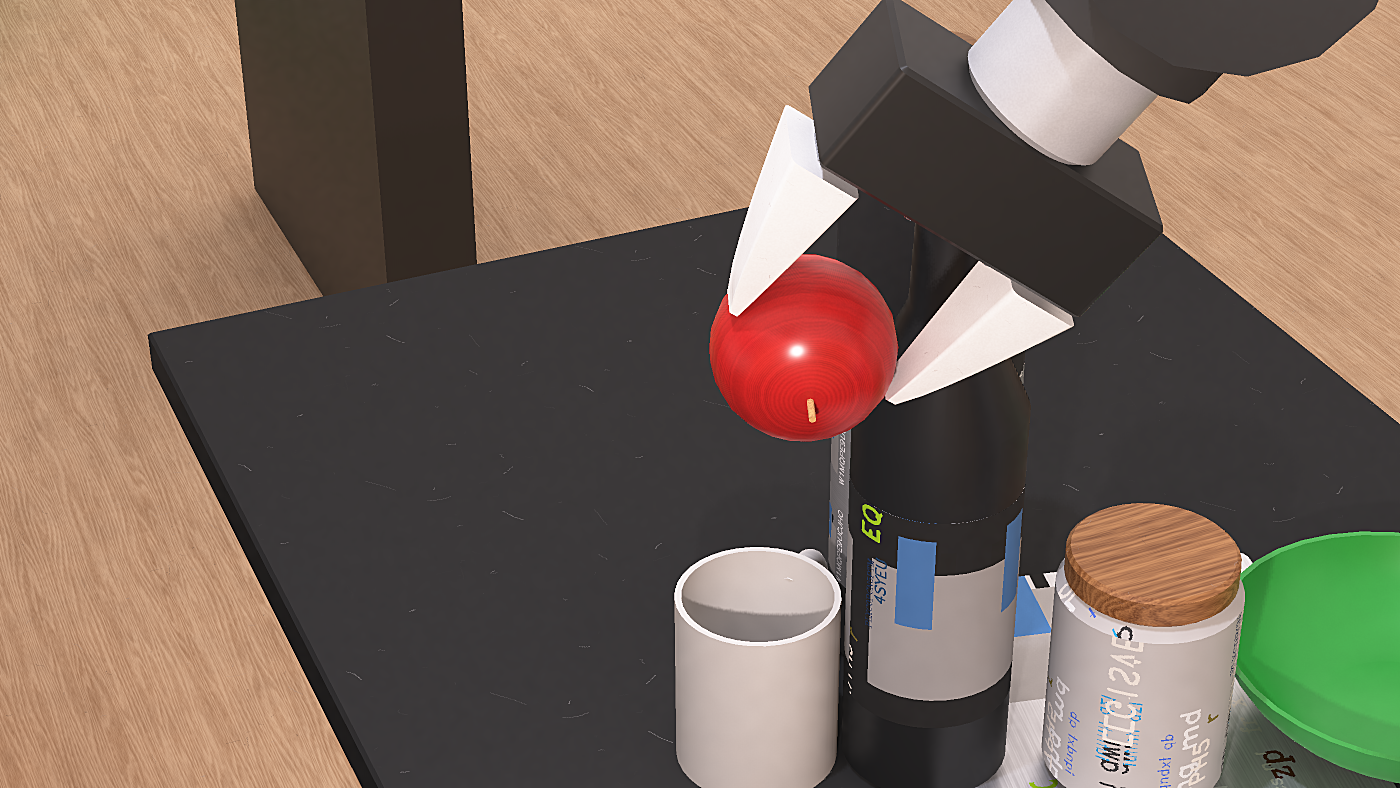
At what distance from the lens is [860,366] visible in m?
0.907

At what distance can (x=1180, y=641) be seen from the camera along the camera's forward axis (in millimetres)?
1106

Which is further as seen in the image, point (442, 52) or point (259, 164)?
point (259, 164)

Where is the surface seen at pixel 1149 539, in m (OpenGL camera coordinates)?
(0.197, -0.064, -1.136)

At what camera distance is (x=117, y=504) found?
9.545ft

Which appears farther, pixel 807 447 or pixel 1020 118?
pixel 807 447

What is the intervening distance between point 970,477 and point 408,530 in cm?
38.3

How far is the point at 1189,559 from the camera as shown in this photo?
3.684ft

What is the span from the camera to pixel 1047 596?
1.301 m

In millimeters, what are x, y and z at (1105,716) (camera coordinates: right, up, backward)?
(177, -141, -1133)

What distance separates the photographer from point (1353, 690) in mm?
1230

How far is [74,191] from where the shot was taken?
139.97 inches

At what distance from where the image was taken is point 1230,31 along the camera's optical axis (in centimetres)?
78.9

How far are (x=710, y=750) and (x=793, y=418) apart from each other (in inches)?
11.61

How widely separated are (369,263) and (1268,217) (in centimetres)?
123.3

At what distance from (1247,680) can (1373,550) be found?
0.138m

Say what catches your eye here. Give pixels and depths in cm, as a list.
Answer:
- bottle (934,562): 110.4 cm
